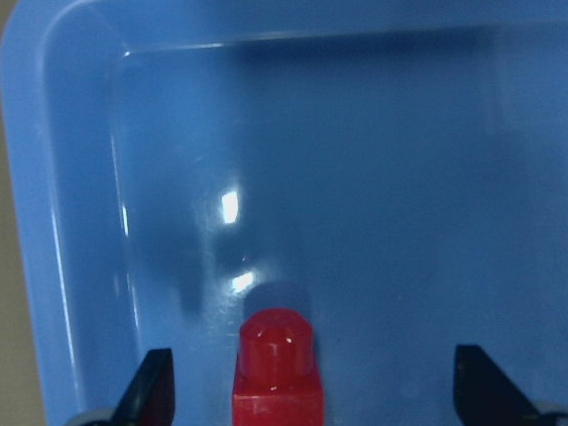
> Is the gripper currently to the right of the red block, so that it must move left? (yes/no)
Yes
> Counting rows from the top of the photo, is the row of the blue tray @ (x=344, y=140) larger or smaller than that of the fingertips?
Smaller
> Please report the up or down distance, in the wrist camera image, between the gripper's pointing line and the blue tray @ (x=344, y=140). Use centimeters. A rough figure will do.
8 cm up
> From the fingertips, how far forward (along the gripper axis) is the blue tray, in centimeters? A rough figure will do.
Approx. 2 cm
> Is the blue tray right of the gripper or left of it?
Right
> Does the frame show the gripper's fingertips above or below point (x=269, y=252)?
Below
